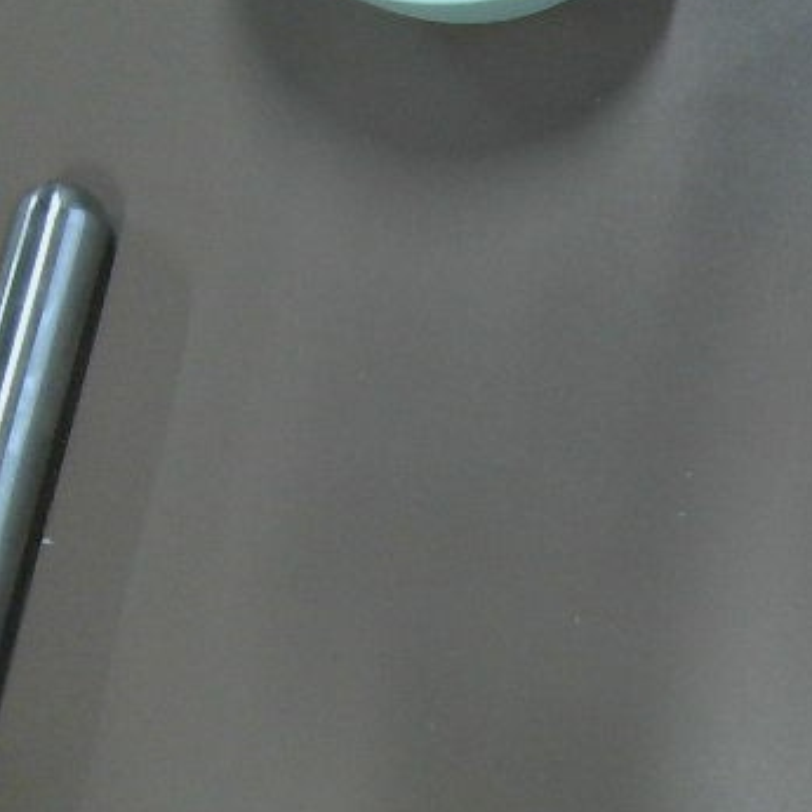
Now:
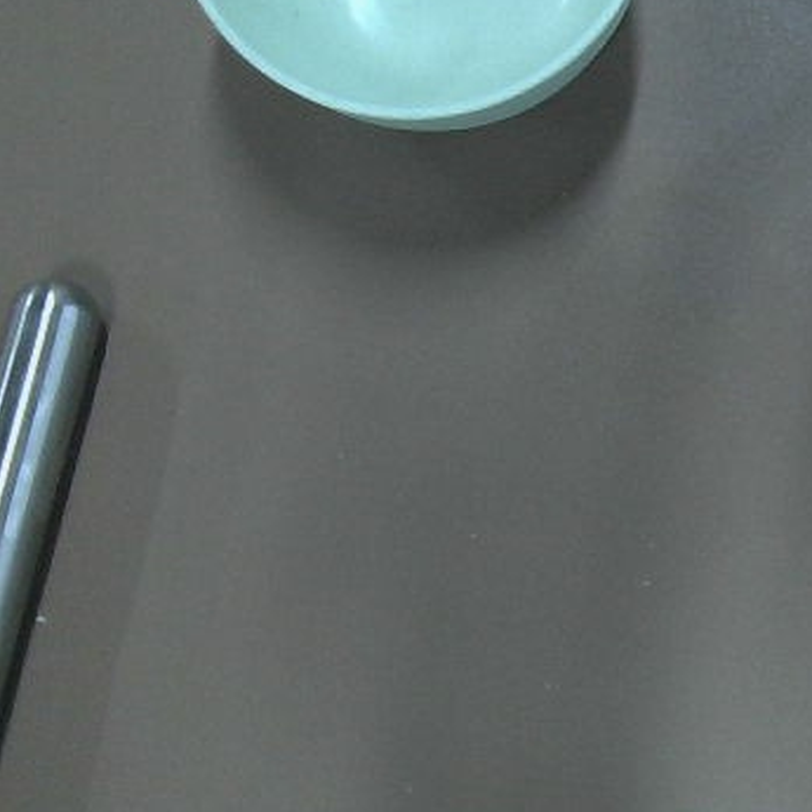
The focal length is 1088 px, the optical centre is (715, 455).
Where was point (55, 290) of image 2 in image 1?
[61, 193]
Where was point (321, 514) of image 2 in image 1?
[340, 436]
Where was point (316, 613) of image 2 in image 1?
[335, 540]
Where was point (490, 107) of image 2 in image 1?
out of view
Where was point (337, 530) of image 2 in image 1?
[357, 453]
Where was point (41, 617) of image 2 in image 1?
[46, 539]
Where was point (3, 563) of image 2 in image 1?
[6, 481]
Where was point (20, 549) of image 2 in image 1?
[23, 467]
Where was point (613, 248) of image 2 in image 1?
[651, 157]
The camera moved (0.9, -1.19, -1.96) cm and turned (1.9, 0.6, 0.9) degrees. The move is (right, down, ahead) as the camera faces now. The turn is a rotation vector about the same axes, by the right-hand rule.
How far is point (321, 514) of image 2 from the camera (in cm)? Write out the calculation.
In image 1: (340, 436)
Lens distortion: small
Without the rotation = (340, 436) rotated by (-1.9, -0.6, -0.9) degrees = (327, 478)
Shift in y = 478 − 514 = -36 px
Pixels from centre = 478 − 455 = 23 px
Depth = (focal length × move down − pixels from centre × move ahead) ÷ shift = (1088 × (-1.19) − 23 × (-1.96)) ÷ (-36) = (-1294.72 − (-45.08)) ÷ (-36) = -1249.64 ÷ (-36) = 34.7 cm
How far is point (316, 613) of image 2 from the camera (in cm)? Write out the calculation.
In image 1: (335, 540)
Lens distortion: small
Without the rotation = (335, 540) rotated by (-1.9, -0.6, -0.9) degrees = (323, 583)
Shift in y = 583 − 613 = -30 px
Pixels from centre = 583 − 455 = 128 px
Depth = (focal length × move down − pixels from centre × move ahead) ÷ shift = (1088 × (-1.19) − 128 × (-1.96)) ÷ (-30) = (-1294.72 − (-250.88)) ÷ (-30) = -1043.84 ÷ (-30) = 34.8 cm
